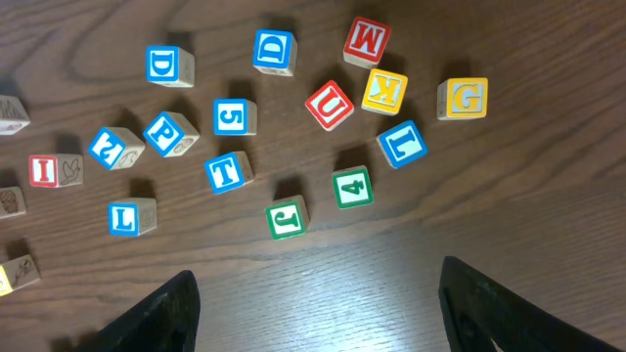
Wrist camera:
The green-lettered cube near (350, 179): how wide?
3.0 centimeters
